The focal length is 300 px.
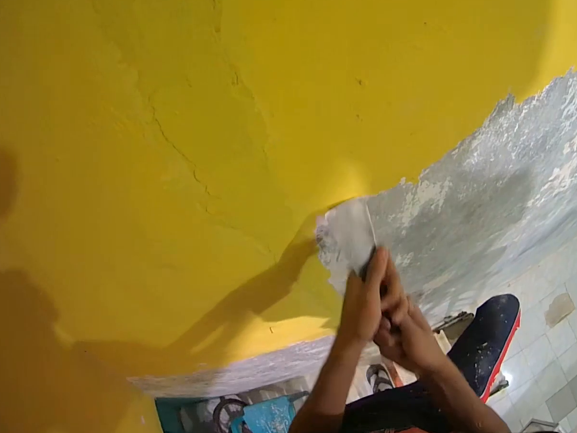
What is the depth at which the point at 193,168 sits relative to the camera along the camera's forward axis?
8.77 inches

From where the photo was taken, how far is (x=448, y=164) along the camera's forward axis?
30.8 cm

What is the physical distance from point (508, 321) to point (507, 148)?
496 millimetres

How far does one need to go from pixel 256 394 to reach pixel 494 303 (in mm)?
2547

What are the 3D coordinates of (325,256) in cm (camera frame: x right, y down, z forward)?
(5.3, 5.8, 42.2)

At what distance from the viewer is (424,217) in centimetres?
40.7

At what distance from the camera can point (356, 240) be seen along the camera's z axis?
31.8cm

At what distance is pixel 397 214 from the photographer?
0.375 metres

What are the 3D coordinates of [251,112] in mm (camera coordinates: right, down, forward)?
(-27, -71, 193)

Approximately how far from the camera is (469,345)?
565 mm

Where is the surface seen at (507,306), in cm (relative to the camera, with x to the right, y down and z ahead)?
(54.5, 24.0, 57.4)

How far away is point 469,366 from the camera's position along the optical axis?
0.511 metres

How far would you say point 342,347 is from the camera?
0.326m

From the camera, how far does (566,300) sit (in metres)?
1.746
